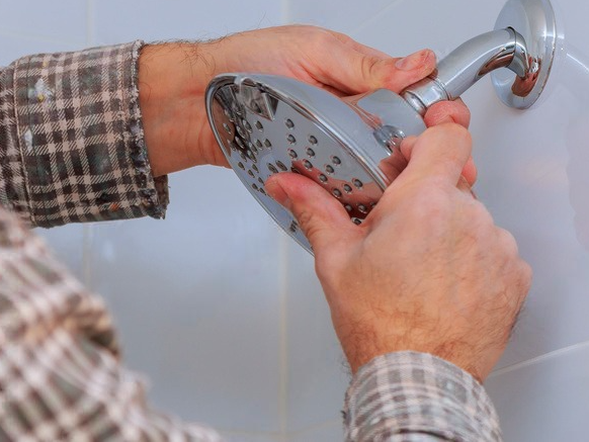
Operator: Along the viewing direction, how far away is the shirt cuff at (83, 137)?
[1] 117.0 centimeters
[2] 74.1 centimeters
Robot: 1
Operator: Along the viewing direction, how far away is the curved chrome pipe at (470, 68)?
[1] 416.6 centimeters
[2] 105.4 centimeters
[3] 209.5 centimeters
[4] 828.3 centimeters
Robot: 2
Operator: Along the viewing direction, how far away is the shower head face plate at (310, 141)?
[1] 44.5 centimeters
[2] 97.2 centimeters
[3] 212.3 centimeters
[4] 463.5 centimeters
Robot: 2
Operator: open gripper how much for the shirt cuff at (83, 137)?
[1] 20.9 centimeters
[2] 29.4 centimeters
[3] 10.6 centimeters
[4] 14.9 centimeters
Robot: 3
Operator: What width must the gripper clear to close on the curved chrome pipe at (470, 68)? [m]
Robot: 0.023 meters
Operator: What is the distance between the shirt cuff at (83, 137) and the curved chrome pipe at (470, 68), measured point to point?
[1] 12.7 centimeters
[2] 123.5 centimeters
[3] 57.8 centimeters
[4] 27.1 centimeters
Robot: 4
